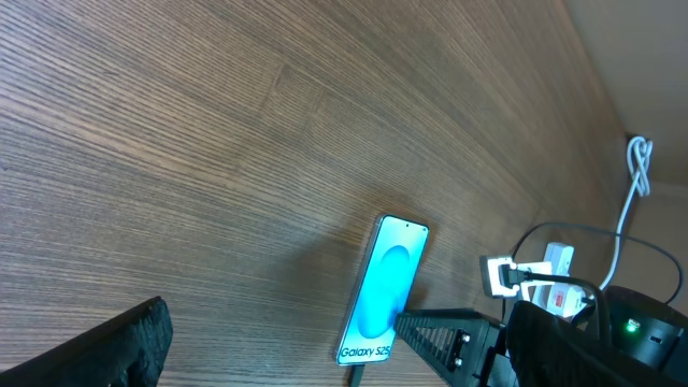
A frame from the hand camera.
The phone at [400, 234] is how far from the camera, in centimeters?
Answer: Around 33.0 centimeters.
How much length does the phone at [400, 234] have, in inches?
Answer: Approximately 5.6 inches.
